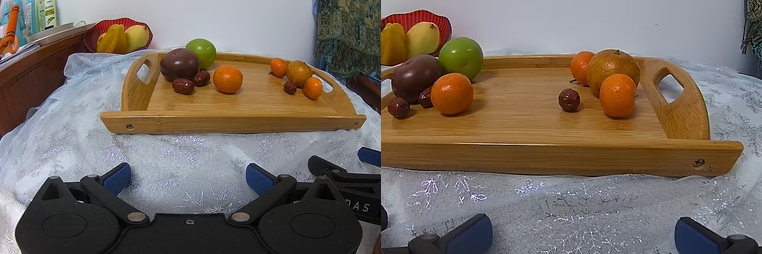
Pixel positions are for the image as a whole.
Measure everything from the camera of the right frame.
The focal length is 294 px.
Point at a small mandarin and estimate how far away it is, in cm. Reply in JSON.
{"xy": [617, 95], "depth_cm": 23.6}
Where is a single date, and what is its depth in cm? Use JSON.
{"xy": [569, 99], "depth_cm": 25.5}
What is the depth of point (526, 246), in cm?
14.5
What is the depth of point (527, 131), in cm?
23.1
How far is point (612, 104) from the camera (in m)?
0.240
